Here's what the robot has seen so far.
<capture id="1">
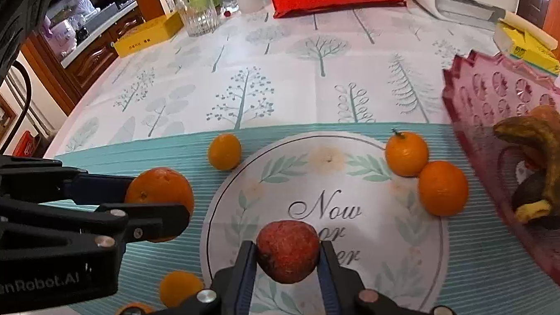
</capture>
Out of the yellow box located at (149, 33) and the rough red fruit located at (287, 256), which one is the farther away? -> The yellow box.
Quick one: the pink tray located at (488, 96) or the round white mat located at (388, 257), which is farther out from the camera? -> The pink tray.
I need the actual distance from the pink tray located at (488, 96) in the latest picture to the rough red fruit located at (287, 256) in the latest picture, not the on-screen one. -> 273 mm.
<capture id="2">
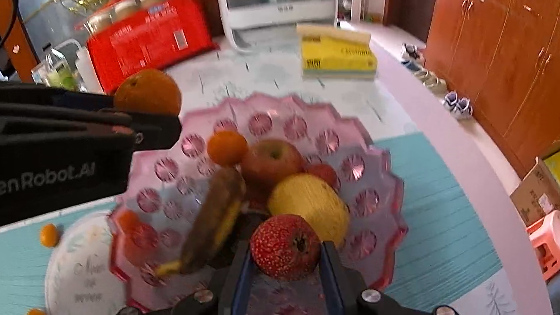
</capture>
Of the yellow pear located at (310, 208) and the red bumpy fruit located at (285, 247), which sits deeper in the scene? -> The yellow pear.
